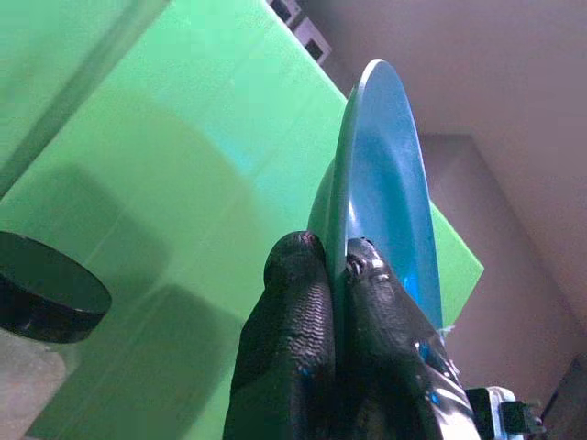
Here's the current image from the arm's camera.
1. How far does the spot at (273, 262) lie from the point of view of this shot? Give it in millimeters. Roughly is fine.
approx. 79 mm
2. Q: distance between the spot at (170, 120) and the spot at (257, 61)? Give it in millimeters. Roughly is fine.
approx. 111 mm
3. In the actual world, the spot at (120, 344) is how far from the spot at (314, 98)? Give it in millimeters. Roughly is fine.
approx. 341 mm
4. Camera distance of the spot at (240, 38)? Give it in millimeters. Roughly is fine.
approx. 381 mm
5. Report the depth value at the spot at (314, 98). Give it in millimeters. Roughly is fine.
approx. 438 mm
